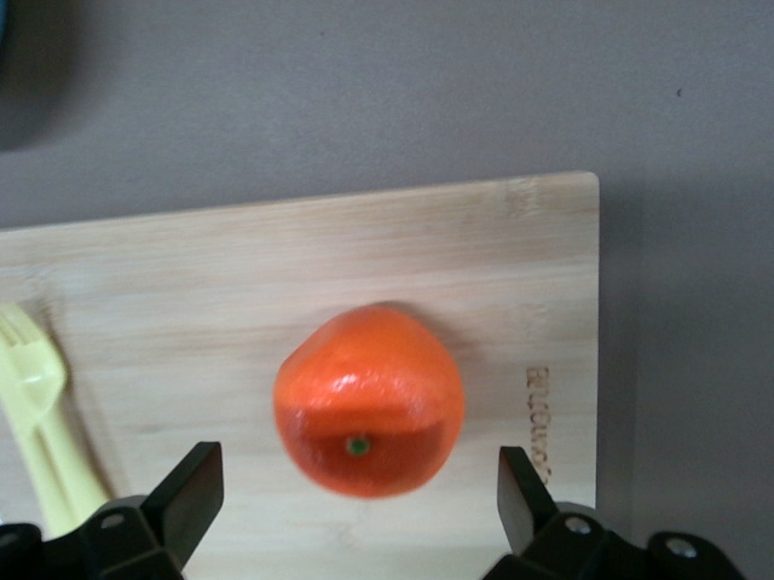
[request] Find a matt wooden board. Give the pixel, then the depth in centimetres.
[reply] x=243, y=302, 21.9 centimeters
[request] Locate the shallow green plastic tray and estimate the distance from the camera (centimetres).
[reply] shallow green plastic tray not visible
